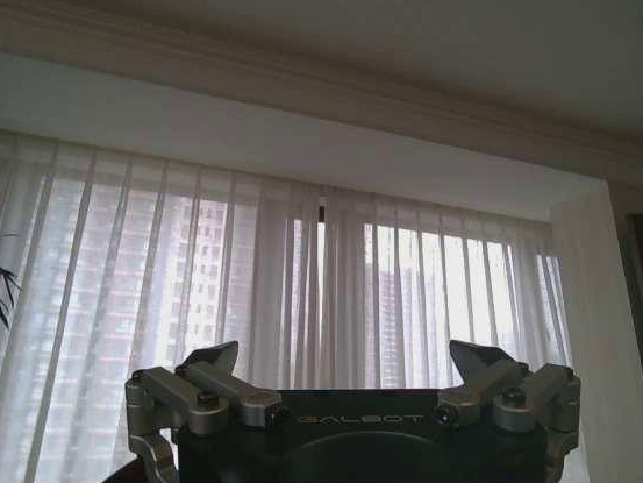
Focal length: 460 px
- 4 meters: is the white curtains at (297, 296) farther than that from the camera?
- no
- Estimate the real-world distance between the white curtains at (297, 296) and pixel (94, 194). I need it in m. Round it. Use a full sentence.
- The real-world distance between the white curtains at (297, 296) and pixel (94, 194) is approximately 1.2 meters.
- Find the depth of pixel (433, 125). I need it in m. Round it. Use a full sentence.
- In this image, the depth of pixel (433, 125) is roughly 2.1 meters.
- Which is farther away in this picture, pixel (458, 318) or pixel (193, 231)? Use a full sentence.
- Comparing pixel (193, 231) and pixel (458, 318), the more distant object is pixel (458, 318).
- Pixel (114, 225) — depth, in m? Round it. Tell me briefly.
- The camera depth at pixel (114, 225) is 2.4 meters.
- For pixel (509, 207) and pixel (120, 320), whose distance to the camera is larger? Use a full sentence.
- Of pixel (509, 207) and pixel (120, 320), the camera is farther from pixel (509, 207).
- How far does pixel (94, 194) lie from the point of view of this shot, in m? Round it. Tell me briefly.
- The camera depth at pixel (94, 194) is 2.4 meters.
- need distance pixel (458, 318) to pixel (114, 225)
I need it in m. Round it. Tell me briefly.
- The straight-line distance between pixel (458, 318) and pixel (114, 225) is 2.1 meters.
